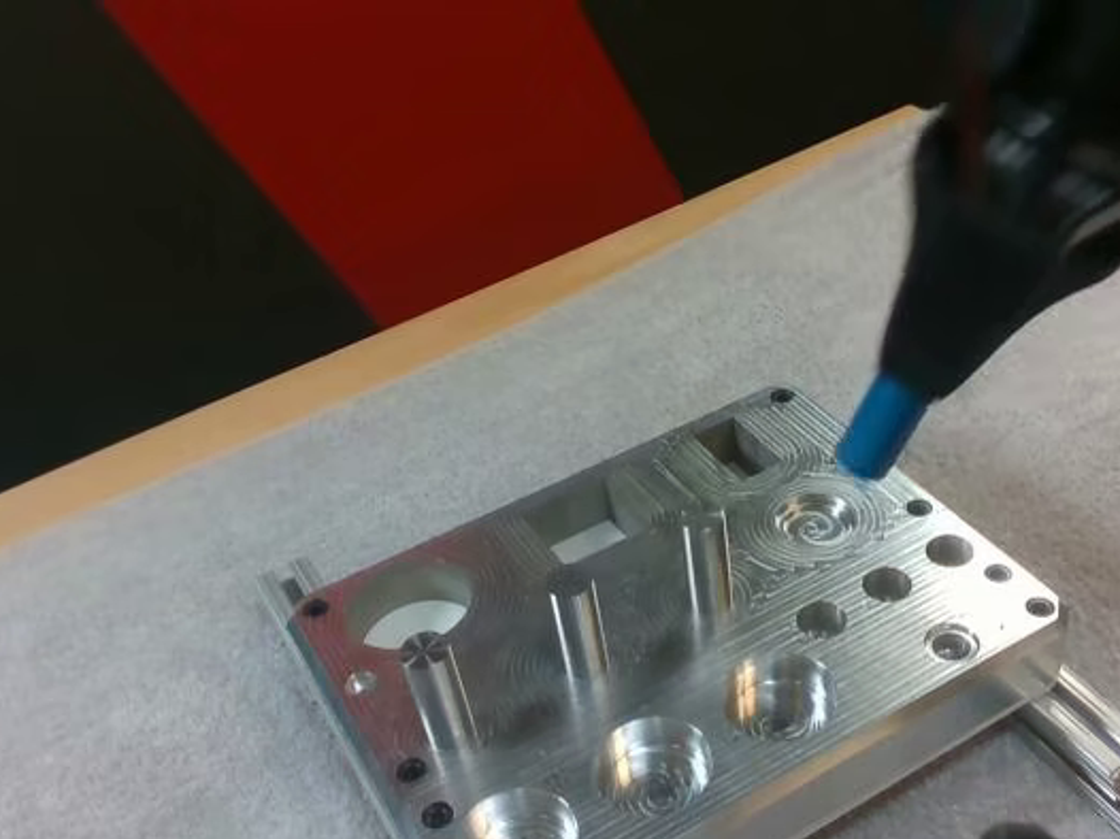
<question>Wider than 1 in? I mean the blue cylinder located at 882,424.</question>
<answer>no</answer>
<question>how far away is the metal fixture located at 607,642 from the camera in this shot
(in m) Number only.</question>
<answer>0.480</answer>
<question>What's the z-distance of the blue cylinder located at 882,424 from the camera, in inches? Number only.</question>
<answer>12.7</answer>
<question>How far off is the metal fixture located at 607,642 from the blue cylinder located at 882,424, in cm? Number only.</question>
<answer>18.6</answer>
